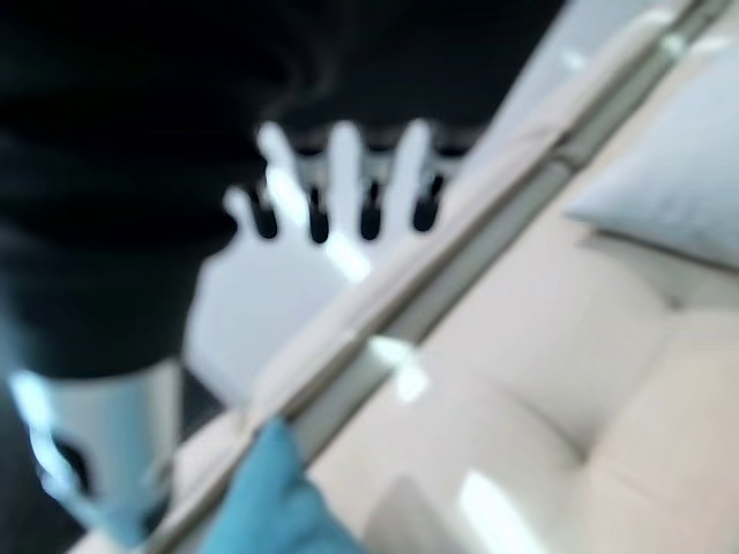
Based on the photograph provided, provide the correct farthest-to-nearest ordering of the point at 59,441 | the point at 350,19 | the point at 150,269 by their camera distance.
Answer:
the point at 59,441 → the point at 150,269 → the point at 350,19

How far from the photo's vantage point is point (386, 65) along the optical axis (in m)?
0.070

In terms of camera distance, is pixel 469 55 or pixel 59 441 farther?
pixel 59 441

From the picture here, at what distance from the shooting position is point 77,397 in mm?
116

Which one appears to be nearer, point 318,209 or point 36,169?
point 36,169

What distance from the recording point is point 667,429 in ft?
0.709

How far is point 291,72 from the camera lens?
61 mm

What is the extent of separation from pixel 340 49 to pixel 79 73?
1.73 inches

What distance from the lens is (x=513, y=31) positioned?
0.067 meters

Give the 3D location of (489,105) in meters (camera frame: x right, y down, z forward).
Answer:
(0.031, -0.043, 0.083)

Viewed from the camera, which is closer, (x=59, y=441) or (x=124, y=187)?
(x=124, y=187)

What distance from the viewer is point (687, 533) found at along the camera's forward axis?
177mm

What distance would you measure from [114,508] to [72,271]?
129 millimetres

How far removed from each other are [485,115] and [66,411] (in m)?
0.151

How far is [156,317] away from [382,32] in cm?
9.0

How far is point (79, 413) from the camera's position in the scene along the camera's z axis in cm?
12.0

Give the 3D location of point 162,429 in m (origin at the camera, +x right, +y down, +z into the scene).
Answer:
(-0.074, 0.052, 0.142)

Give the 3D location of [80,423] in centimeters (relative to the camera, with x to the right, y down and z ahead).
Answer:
(-9.1, 4.3, 12.3)

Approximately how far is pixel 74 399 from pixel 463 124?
0.460 ft

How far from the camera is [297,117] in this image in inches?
3.47

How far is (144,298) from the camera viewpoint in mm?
97

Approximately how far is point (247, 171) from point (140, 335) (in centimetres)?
5.9

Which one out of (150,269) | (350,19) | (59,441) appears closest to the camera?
(350,19)
